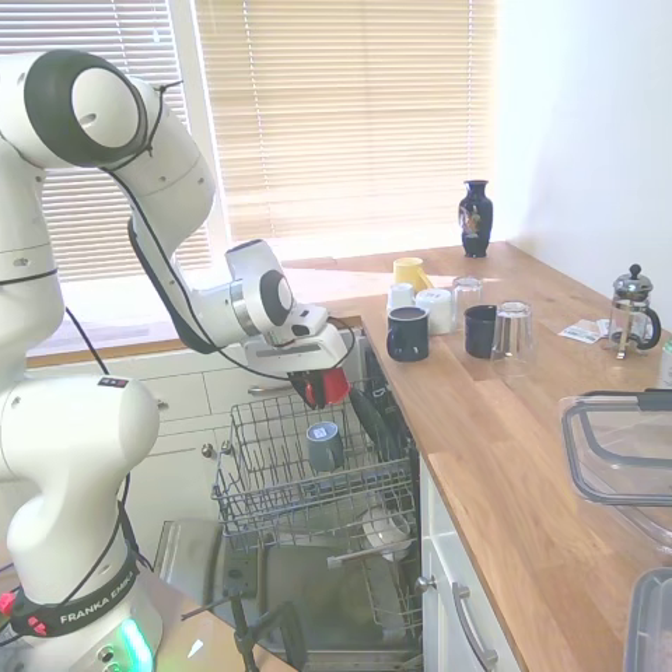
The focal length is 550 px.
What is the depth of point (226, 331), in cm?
84.7
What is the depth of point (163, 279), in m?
0.77
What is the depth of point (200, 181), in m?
0.67
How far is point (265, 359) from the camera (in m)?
1.03
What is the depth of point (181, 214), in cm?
68.1
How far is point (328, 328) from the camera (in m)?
0.97
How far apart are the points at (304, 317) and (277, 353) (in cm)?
10.3
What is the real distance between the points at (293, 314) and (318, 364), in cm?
10.4
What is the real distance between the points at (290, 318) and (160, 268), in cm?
25.4
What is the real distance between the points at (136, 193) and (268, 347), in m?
0.41
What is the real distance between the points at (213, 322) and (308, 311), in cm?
18.6
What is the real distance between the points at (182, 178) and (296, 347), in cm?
40.4
